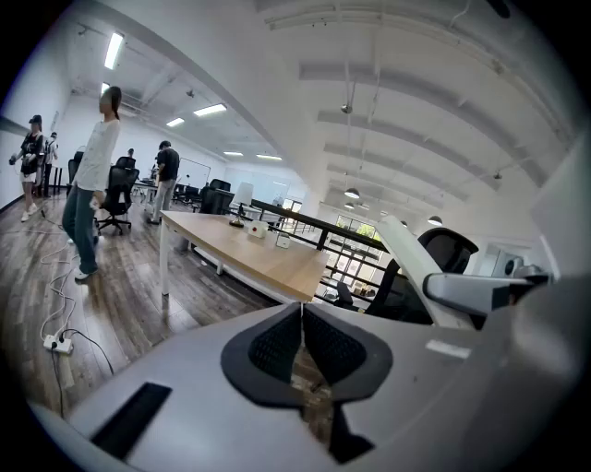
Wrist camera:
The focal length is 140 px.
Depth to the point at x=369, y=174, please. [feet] Roughly 15.4 feet from the viewpoint.
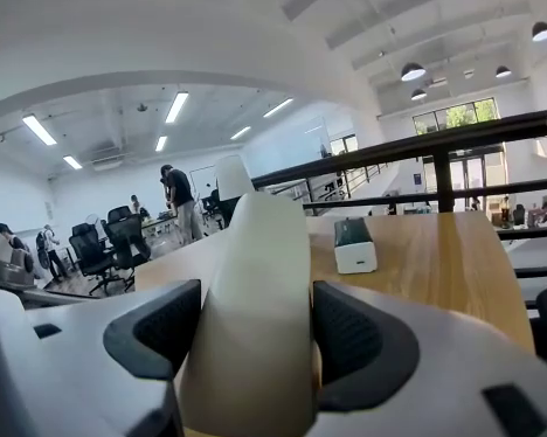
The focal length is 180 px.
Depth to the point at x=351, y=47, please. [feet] Roughly 9.6 feet from the viewpoint.
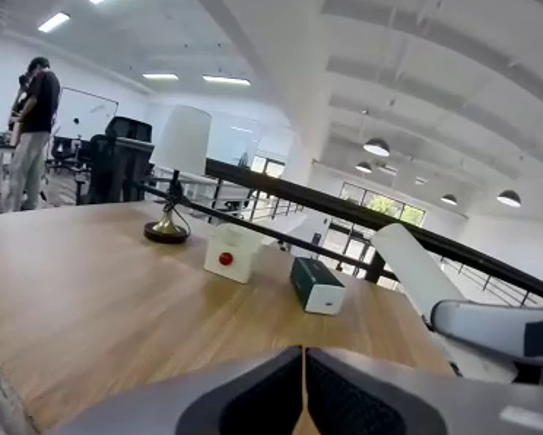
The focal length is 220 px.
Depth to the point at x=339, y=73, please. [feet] Roughly 12.9 feet from the viewpoint.
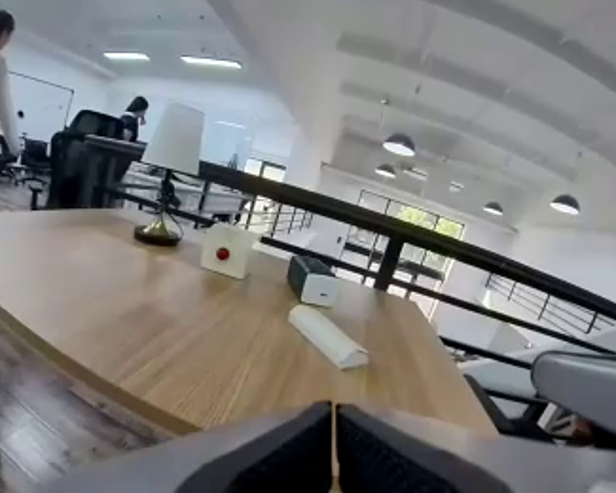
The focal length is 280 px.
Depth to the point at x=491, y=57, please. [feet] Roughly 10.1 feet from the viewpoint.
